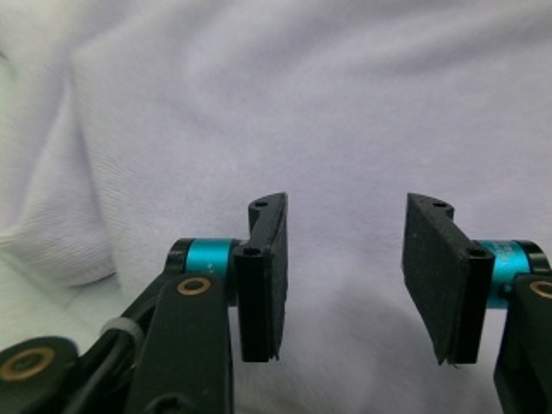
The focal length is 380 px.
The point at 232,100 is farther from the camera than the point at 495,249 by 11 centimetres.
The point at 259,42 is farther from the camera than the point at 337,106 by 3 centimetres.
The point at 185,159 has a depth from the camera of 17 centimetres.
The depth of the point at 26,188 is 17 centimetres.
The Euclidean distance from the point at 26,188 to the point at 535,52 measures 25 centimetres.
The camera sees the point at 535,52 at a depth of 18 centimetres.
